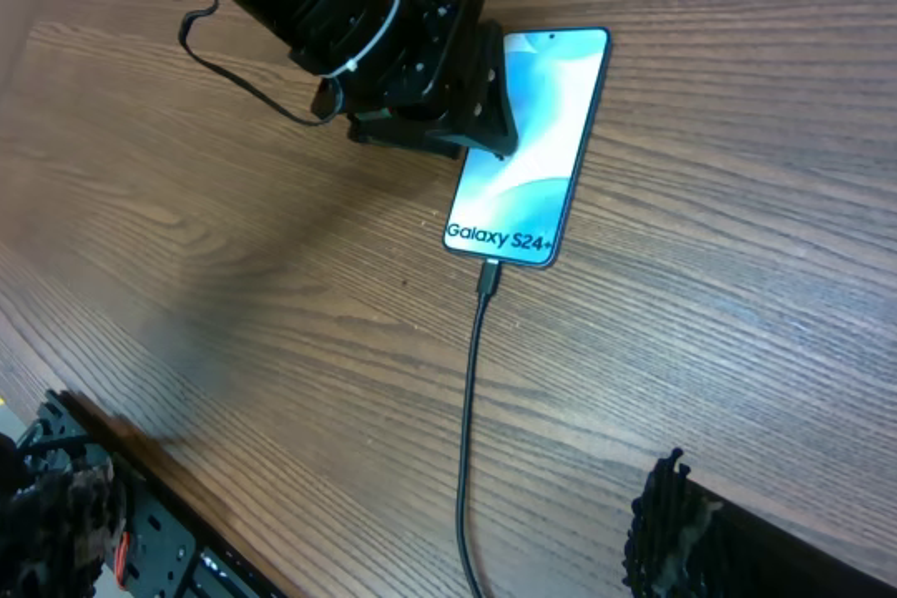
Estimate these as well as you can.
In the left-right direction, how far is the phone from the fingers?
It comes to 8 centimeters right.
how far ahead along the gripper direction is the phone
27 centimeters more.
